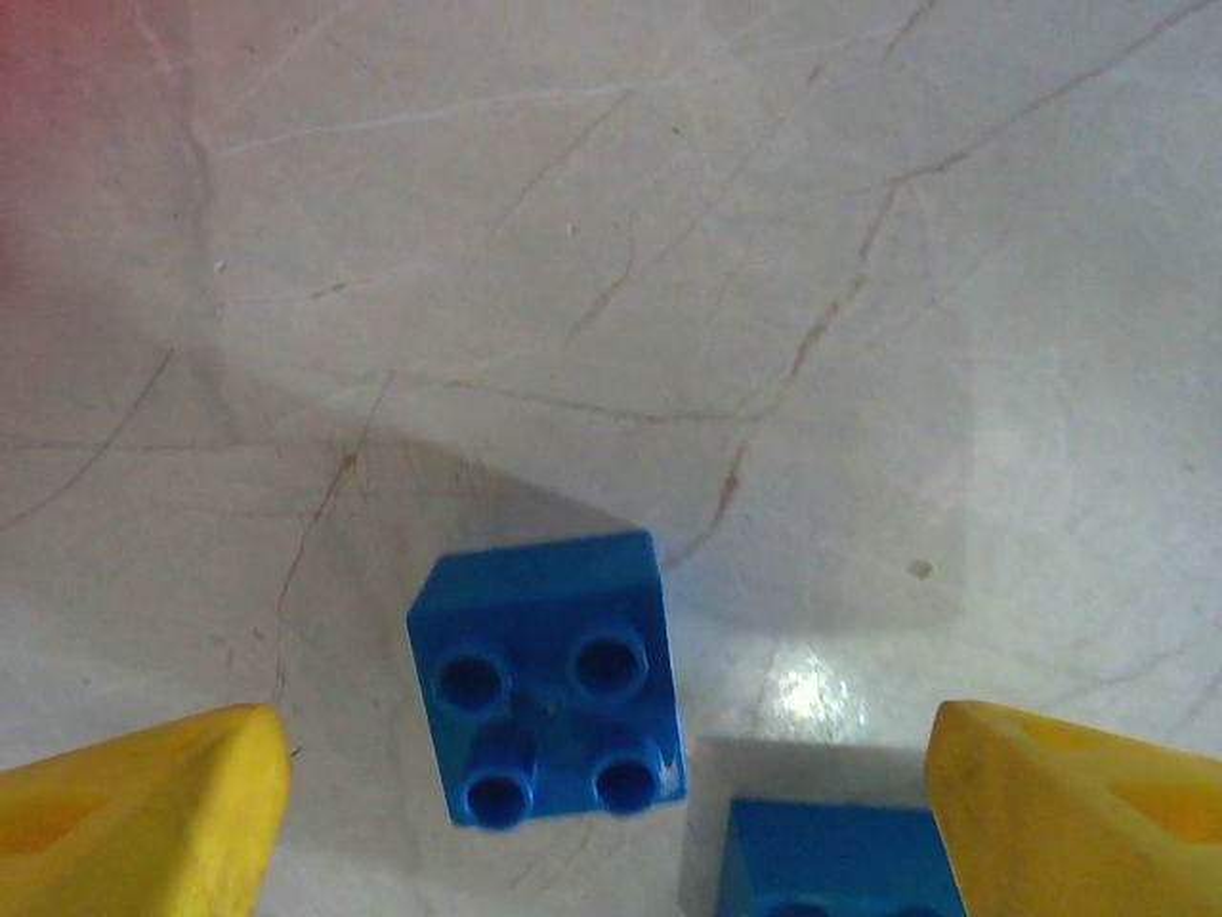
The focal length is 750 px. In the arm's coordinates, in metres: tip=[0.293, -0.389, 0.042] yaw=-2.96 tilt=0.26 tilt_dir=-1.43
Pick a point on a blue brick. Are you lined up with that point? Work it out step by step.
Blue brick: pixel (547, 679)
Going straight down, the gripper lands at: (606, 744)
Offset right in the image ≈ -0.007 m
Offset up in the image ≈ 0.009 m
Image right, in the arm's axes = (cos(yaw), sin(yaw)) = (cos(-2.96), sin(-2.96)) = (-0.984, -0.181)
Image up, in the arm's axes = (-sin(yaw), cos(yaw)) = (0.181, -0.984)
Move = offset right · image right + offset up · image up = -0.007 · (-0.984, -0.181) + 0.009 · (0.181, -0.984) = (0.009, -0.008) m
New position = tip + move = (0.293, -0.389) + (0.009, -0.008) = (0.302, -0.397) m
Distance to move = √(0.009² + (-0.008)²) = 0.012 m
Lined up (within 0.02 m)? 0.012 < 0.02, so yes
